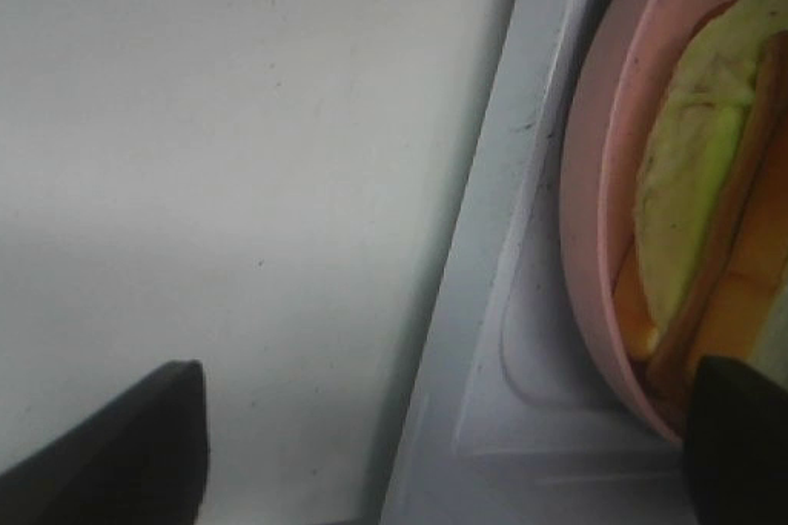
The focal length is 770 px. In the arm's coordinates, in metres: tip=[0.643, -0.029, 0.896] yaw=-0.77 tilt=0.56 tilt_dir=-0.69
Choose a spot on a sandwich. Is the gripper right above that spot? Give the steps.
Sandwich: pixel (758, 217)
Where the gripper would land: (188, 188)
Offset right in the picture ~ 0.160 m
Offset up in the picture ~ -0.012 m
Picture right, in the arm's axes = (cos(yaw), sin(yaw)) = (cos(-0.77), sin(-0.77)) = (0.718, -0.696)
Picture up, in the arm's axes = (-sin(yaw), cos(yaw)) = (0.696, 0.718)
Move = offset right * picture right + offset up * picture up = 0.160 * (0.718, -0.696) + (-0.012) * (0.696, 0.718) = (0.107, -0.120) m
Goal = tip + move = (0.643, -0.029) + (0.107, -0.120) = (0.750, -0.149) m
Length of the move = sqrt(0.107**2 + (-0.120)**2) = 0.161 m
Lined up (within 0.02 m)? 0.161 >= 0.02, so no
